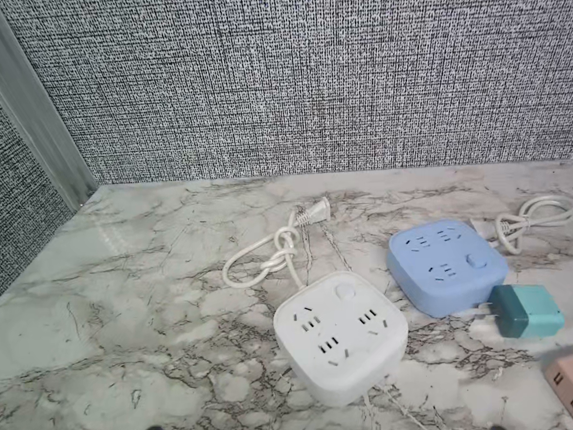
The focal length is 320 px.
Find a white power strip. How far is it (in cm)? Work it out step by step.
Location: (338, 324)
Endpoints: (308, 286), (377, 383)
Apparent span = sqrt((377 - 308)^2 + (383 - 286)^2) = 119 px
Actual span ≈ 9.9 cm
Depth = focal length * actual span / apparent span = 320 * 9.9 / 119 = 26.6 cm
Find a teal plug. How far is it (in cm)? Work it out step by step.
Location: (530, 316)
Endpoints: (526, 285), (526, 337)
Apparent span = 337 - 285 = 52 px
Actual span ≈ 4.4 cm
Depth = focal length * actual span / apparent span = 320 * 4.4 / 52 = 27.1 cm
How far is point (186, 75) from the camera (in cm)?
46.8
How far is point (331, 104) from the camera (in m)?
0.494
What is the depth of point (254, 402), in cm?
26.3
